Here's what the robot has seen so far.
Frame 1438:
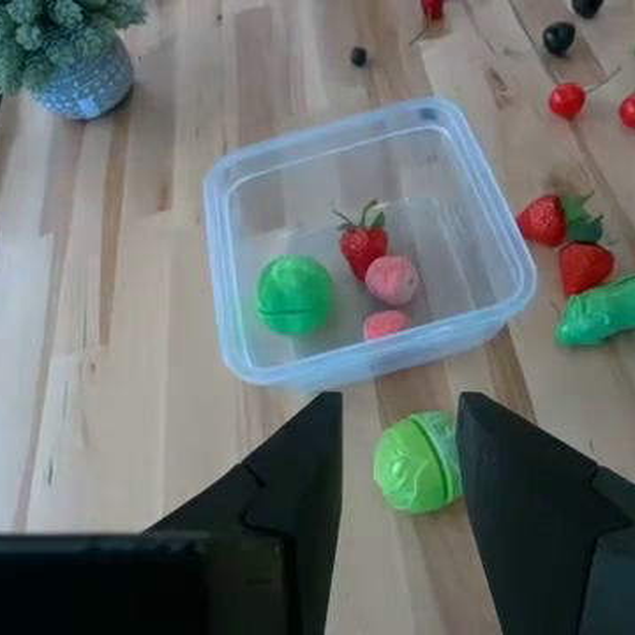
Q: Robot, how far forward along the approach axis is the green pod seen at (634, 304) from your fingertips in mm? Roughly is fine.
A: About 211 mm.
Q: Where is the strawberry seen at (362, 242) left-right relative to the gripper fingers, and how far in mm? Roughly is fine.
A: 9 mm left.
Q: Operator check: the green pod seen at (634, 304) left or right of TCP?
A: Right.
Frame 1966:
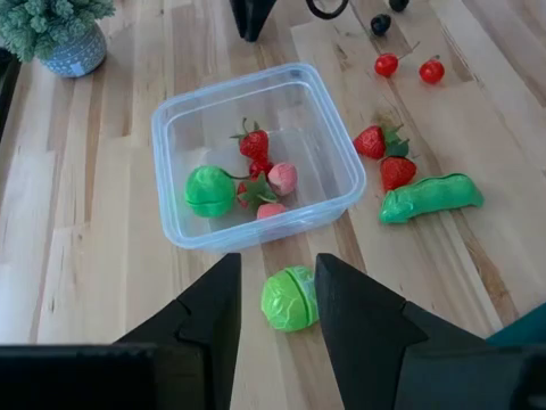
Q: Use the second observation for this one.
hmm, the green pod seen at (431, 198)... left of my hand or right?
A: Right.
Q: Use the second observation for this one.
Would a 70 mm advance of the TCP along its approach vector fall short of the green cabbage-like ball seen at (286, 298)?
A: Yes.
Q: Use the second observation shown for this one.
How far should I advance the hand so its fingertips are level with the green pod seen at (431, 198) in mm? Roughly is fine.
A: About 210 mm.
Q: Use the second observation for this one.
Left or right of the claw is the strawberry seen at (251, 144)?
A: Left.
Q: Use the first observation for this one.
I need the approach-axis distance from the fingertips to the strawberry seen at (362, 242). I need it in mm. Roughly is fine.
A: About 259 mm.
